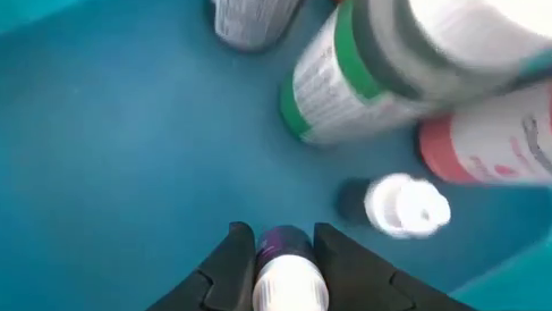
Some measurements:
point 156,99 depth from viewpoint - 13.4 cm.
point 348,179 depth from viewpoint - 14.6 cm.
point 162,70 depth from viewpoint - 13.5 cm.
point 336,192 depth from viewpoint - 14.5 cm.
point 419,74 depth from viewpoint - 6.9 cm.
